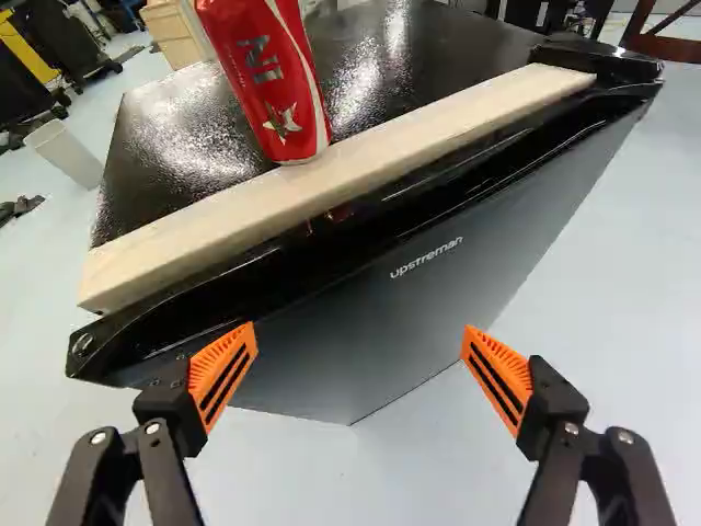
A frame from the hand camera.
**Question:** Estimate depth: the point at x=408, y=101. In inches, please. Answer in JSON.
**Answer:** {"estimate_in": 9.3}

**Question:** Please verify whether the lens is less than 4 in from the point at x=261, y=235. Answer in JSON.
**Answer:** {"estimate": false}

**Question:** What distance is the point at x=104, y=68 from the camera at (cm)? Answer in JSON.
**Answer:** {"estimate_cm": 326.2}

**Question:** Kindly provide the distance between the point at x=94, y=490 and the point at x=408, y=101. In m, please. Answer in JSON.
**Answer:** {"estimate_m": 0.303}

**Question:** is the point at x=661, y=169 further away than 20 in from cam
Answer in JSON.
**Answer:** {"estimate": true}

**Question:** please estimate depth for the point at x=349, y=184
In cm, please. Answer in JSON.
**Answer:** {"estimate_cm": 19.1}

